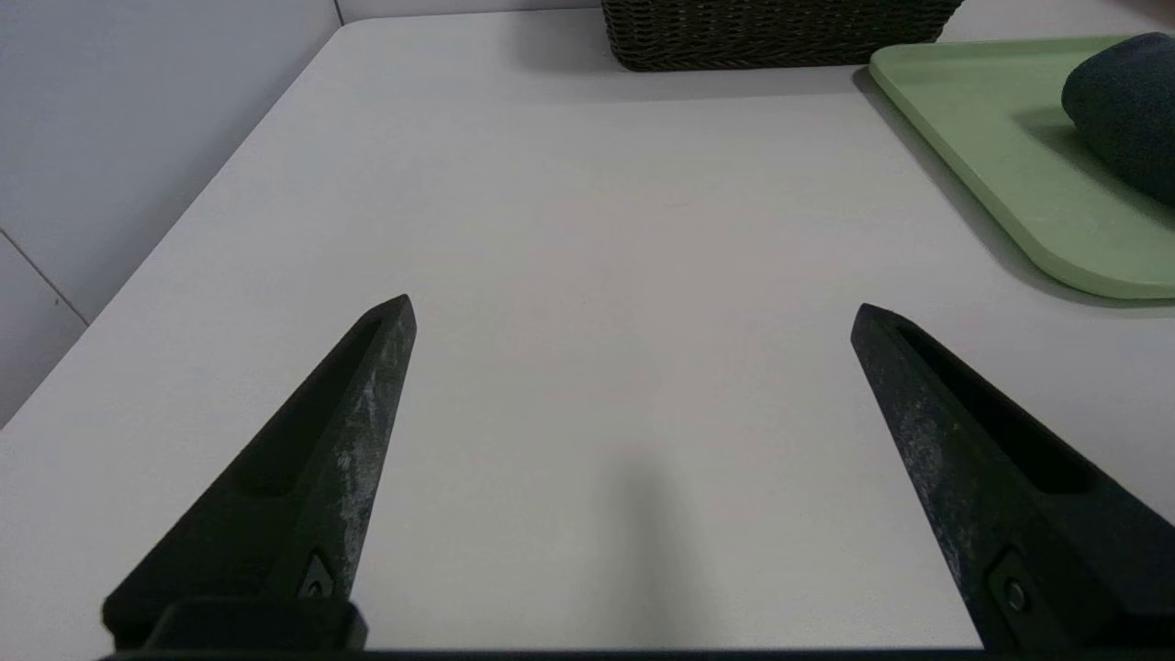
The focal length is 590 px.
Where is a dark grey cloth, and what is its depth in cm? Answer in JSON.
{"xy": [1120, 88], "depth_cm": 30.5}
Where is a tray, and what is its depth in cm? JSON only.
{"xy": [973, 93], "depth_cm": 38.9}
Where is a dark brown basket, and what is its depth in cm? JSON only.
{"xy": [671, 35], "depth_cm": 41.2}
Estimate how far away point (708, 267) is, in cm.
27.5
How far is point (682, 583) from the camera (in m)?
0.17
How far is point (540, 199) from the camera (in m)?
0.32
